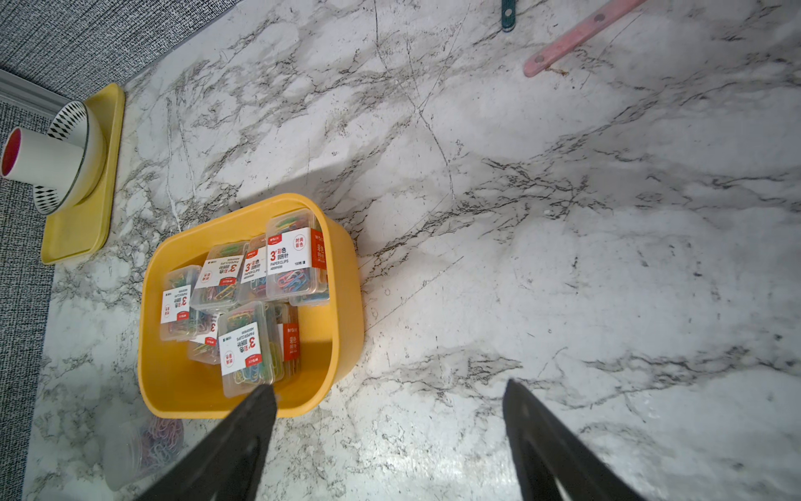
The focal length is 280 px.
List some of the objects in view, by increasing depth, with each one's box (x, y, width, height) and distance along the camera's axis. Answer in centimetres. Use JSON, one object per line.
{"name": "pink plastic utensil", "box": [524, 0, 122, 78], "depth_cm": 22.2}
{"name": "yellow plastic bin", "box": [138, 194, 226, 225], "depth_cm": 29.4}
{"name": "yellow tray", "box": [41, 83, 84, 181], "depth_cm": 52.3}
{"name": "white bowl", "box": [34, 101, 73, 114], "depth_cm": 56.0}

